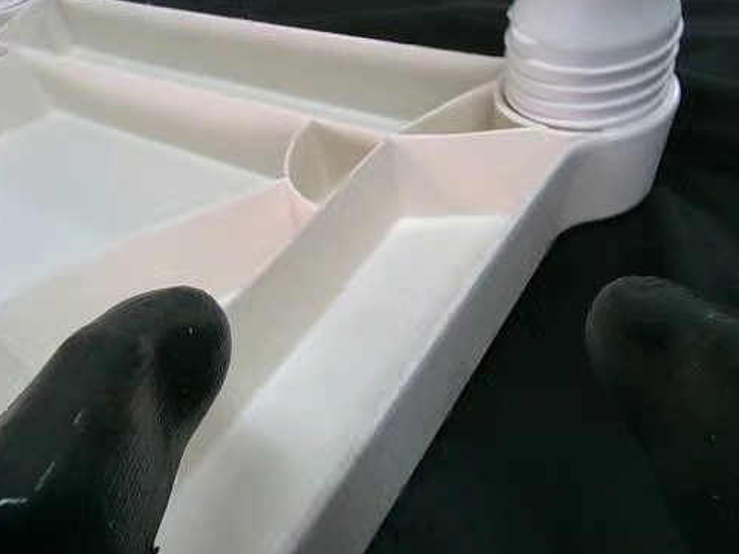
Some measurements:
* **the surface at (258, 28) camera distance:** 262 mm.
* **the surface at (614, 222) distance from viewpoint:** 206 mm.
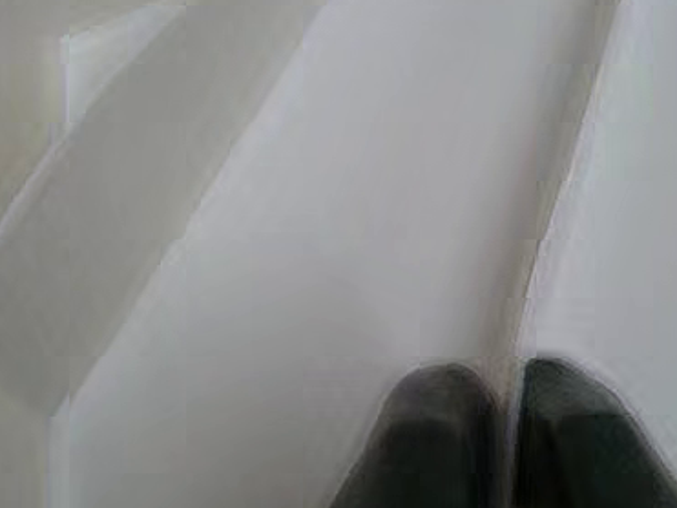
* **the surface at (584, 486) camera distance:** 63 mm.
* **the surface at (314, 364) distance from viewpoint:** 124 mm.
